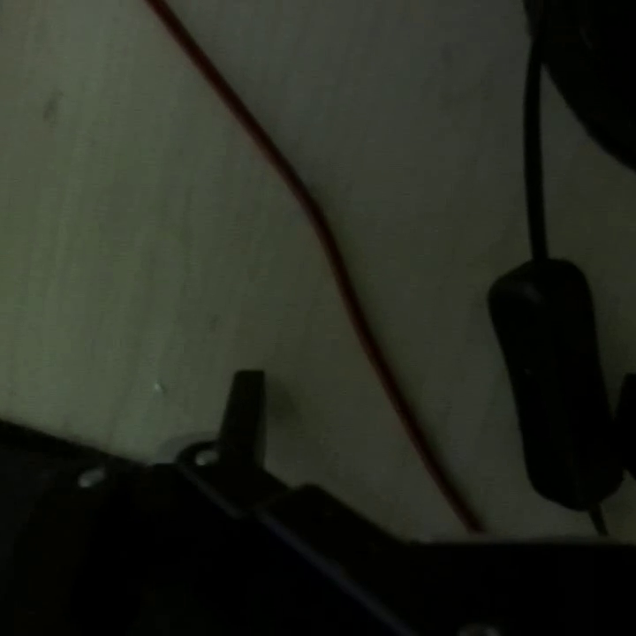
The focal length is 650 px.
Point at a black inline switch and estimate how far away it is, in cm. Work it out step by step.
Location: (542, 316)
Endpoints: (532, 261), (577, 509)
Size in the image = sqrt((577 - 532)**2 + (509 - 261)**2) = 252 px
Physical size ~ 6.0 cm
Depth = focal length * physical size / size in the image = 650 * 6.0 / 252 = 15.5 cm
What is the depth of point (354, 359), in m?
0.158
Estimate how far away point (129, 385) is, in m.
0.156
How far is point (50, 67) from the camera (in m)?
0.141
